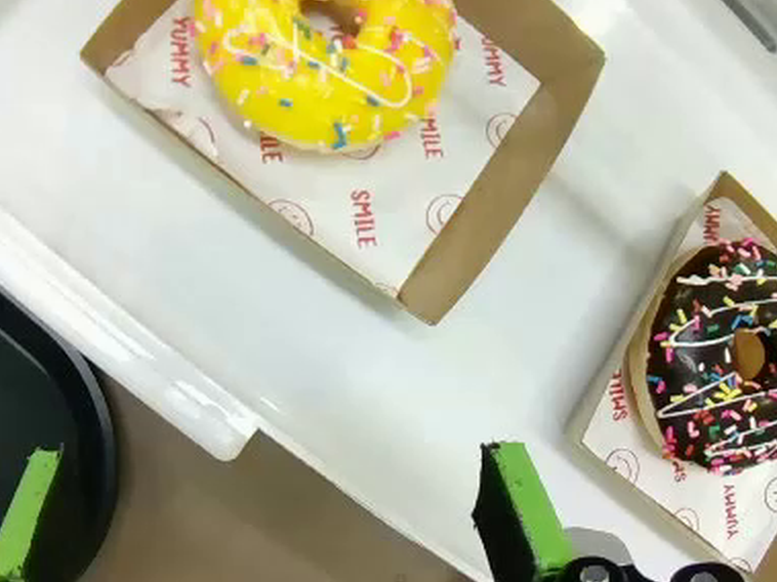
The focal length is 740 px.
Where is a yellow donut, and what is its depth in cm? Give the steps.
Location: (322, 91)
Opposite edges: (195, 24), (454, 24)
Size in pixels = 454 − 195 = 259 px
True size ≈ 8.8 cm
Distance from the camera = focal length × true size / size in pixels = 740 × 8.8 / 259 = 25.1 cm
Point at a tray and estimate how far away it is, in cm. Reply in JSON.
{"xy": [128, 244], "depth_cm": 24.2}
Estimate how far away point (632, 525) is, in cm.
26.7
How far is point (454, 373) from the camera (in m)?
0.261
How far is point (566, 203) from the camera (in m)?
0.284
